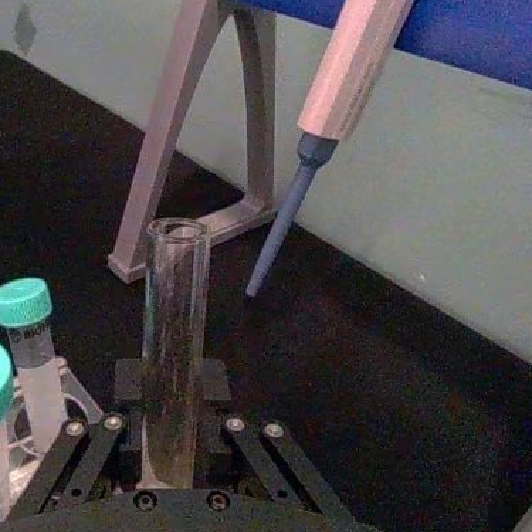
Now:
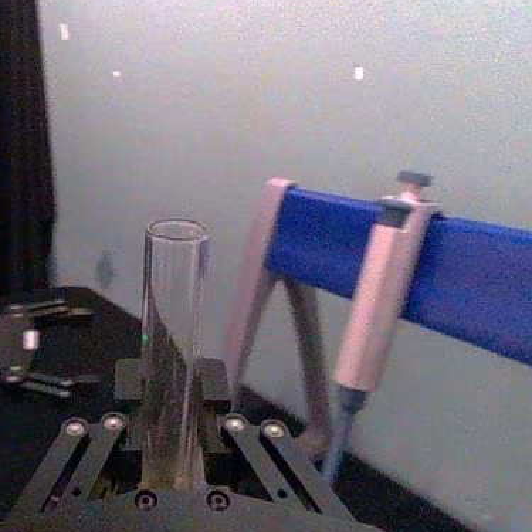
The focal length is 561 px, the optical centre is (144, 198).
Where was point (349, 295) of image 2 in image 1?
[329, 20]
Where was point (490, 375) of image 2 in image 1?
[465, 128]
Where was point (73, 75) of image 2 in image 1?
out of view
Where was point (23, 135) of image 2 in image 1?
out of view
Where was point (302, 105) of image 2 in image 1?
out of view
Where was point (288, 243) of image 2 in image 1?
out of view
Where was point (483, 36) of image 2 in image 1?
out of view
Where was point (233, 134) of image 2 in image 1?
out of view
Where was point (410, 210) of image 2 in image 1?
out of view
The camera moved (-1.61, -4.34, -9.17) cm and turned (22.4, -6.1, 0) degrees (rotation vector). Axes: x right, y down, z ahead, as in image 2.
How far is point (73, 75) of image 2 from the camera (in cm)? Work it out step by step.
Match in image 1: out of view, so can't triangulate
Estimated depth ~ 96.8 cm
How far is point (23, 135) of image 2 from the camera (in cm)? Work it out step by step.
Match in image 1: out of view, so can't triangulate
Estimated depth ~ 106.1 cm
